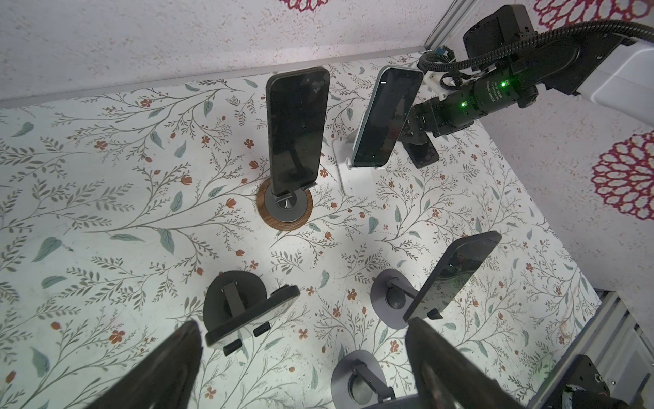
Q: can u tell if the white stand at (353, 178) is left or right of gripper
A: Right for the white stand at (353, 178).
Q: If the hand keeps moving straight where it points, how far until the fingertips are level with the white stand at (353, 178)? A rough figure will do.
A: 0.34 m from the fingertips.
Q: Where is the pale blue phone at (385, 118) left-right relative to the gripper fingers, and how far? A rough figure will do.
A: From here, 0.12 m right.
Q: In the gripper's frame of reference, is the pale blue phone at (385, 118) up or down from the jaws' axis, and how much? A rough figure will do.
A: It's 0.04 m up in the gripper's frame.
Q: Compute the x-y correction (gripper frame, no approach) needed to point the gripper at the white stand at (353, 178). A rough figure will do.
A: It's 0.09 m right and 0.07 m down in the gripper's frame.
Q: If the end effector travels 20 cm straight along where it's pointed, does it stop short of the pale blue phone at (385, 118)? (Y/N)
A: Y.
